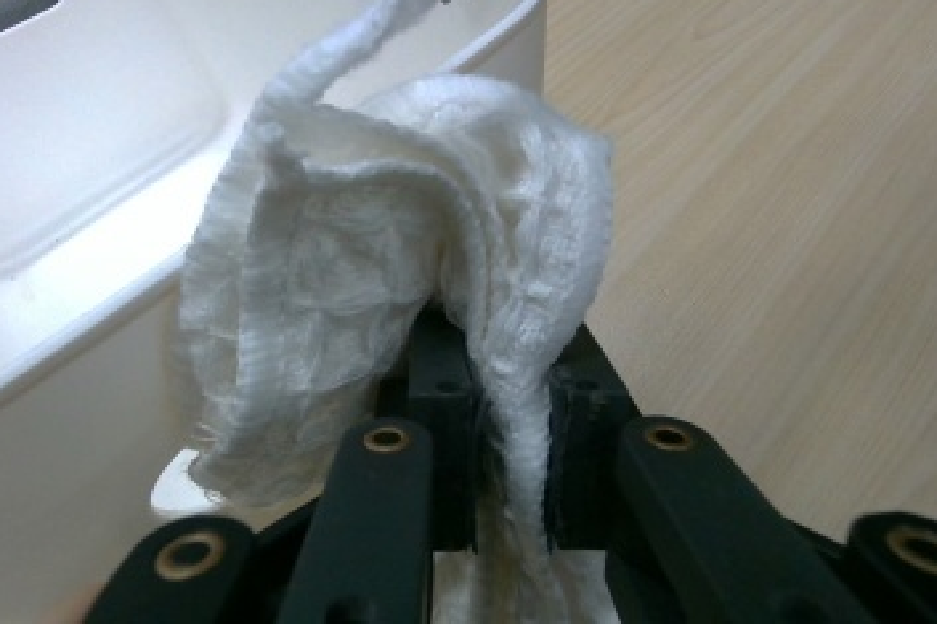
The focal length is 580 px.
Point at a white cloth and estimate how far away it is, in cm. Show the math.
Position in the image: (394, 205)
Edge pixels: (181, 305), (587, 303)
Size in pixels = √((587 - 181)² + (305 - 303)²) = 406 px
Actual size ≈ 6.4 cm
Distance = focal length × actual size / size in pixels = 580 × 6.4 / 406 = 9.1 cm
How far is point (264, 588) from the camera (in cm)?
6.1
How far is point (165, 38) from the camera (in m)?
0.280
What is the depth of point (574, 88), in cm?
32.3
